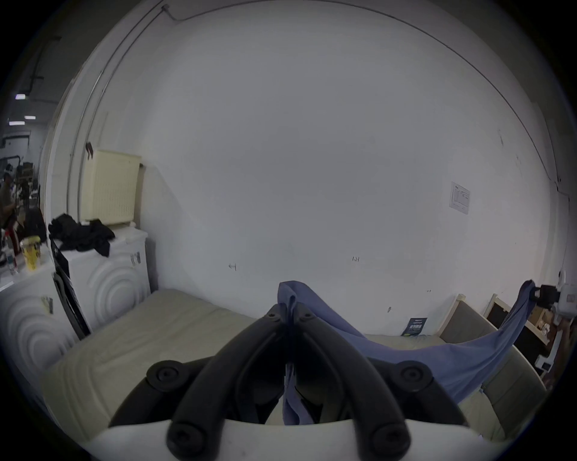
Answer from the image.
Is the spot at pixel (261, 212) less than 50 cm away from where the picture was taken? Return a boolean. Answer: False
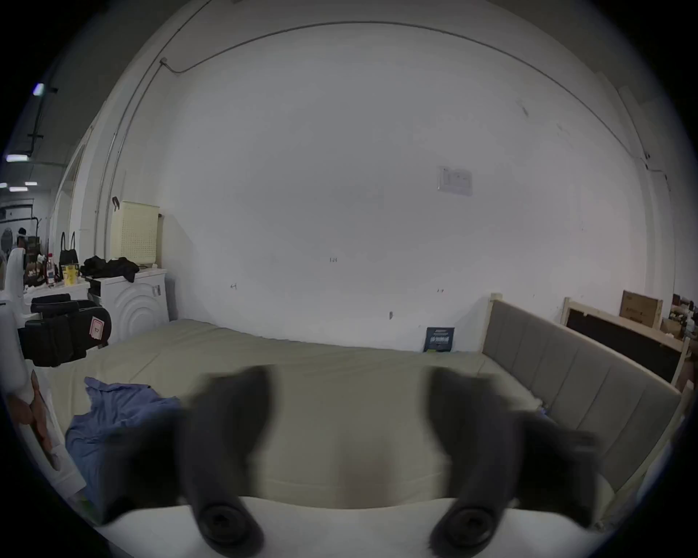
Is the spot at pixel (356, 186) less than 200 cm away from where the picture was taken? Return a boolean. Answer: True
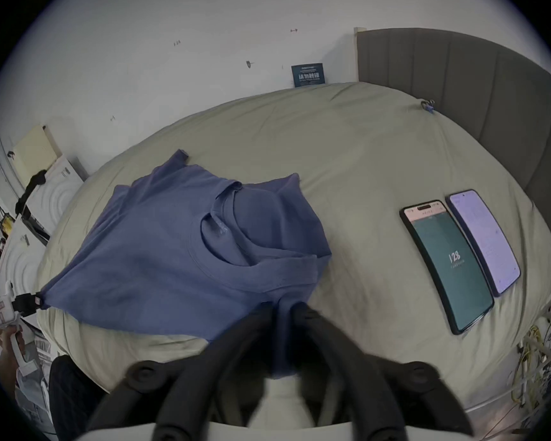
Is the spot at pixel (200, 172) less than 70 cm away from where the picture was taken? Return a boolean. Answer: True
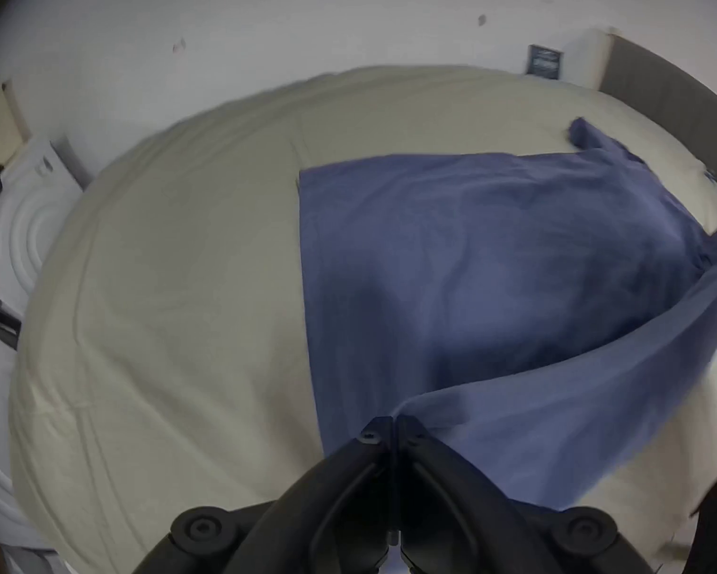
Is the spot at pixel (571, 199) less than 10 cm away from where the picture was taken? Return a boolean. Answer: False
